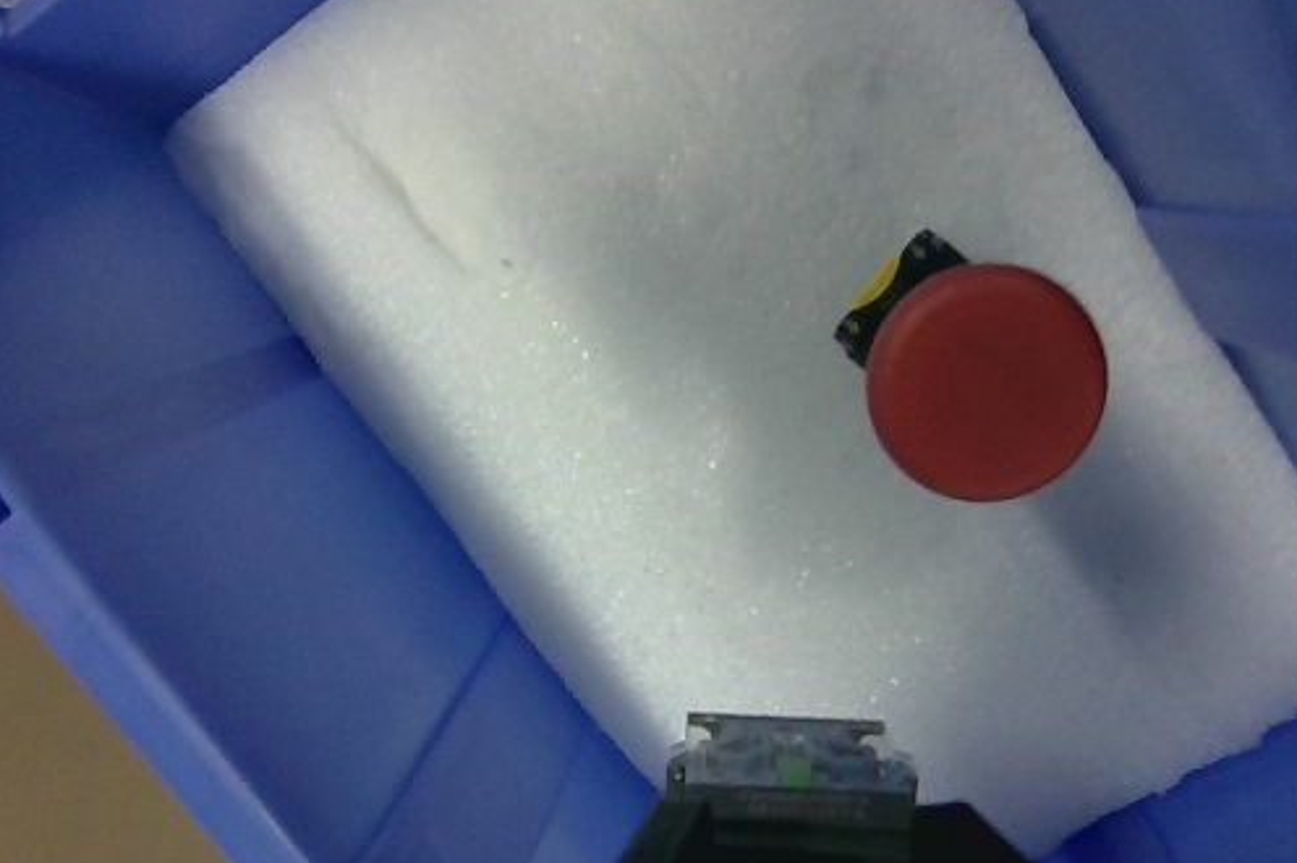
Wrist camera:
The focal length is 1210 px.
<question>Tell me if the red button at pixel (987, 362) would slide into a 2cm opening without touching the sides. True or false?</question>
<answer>False.</answer>
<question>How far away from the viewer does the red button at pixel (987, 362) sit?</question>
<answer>About 19.0cm.</answer>
